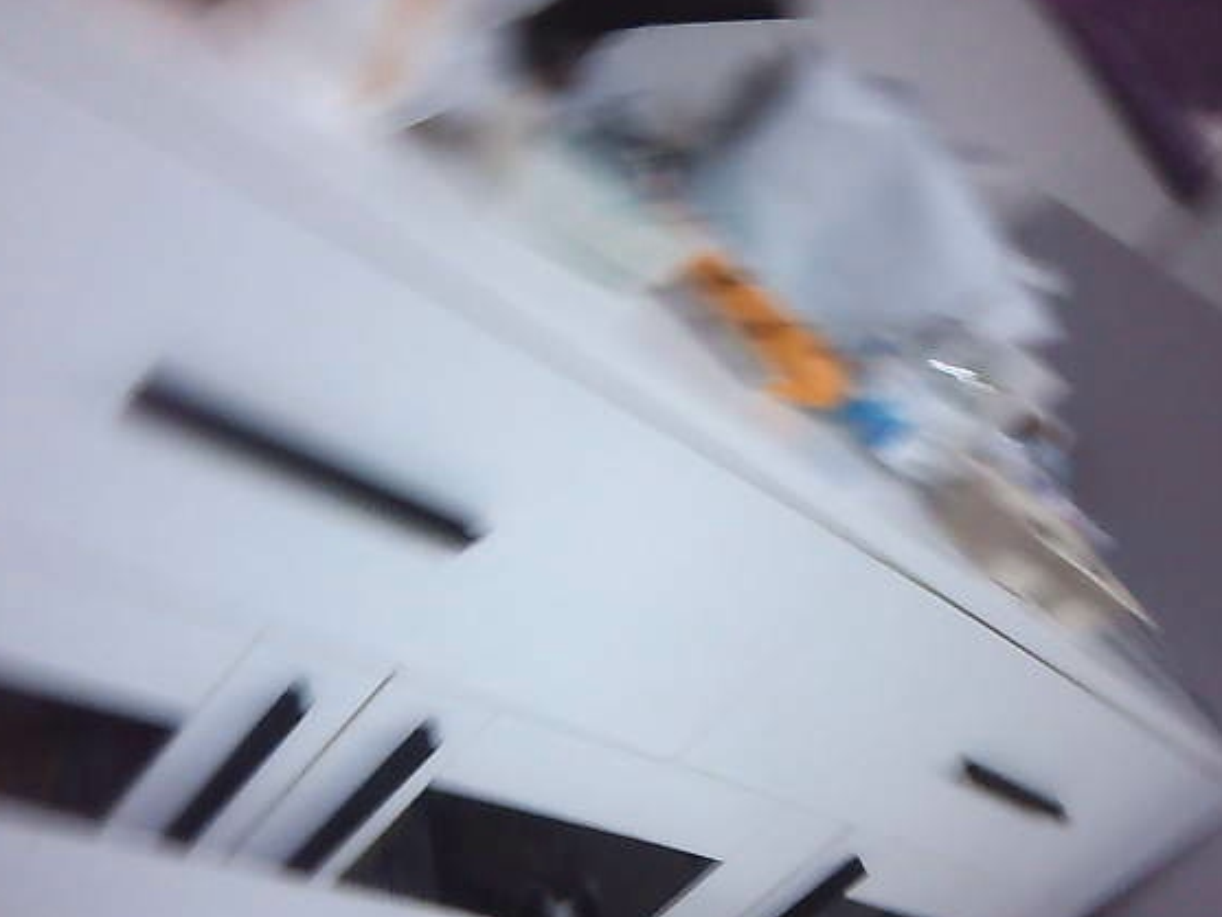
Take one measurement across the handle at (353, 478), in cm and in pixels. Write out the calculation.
Real size ~ 14.4 cm
Edges: (138, 387), (475, 530)
Apparent size = sqrt((475 - 138)**2 + (530 - 387)**2) = 366 px
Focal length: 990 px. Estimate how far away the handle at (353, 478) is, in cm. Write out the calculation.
Depth = focal length * real size / apparent size = 990 * 14.4 / 366 = 39.0 cm
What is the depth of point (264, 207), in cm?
32.6
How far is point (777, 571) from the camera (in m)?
0.537
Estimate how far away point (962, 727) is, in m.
0.706
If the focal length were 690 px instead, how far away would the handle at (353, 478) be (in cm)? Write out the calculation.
Depth = focal length * real size / apparent size = 690 * 14.4 / 366 = 27.1 cm
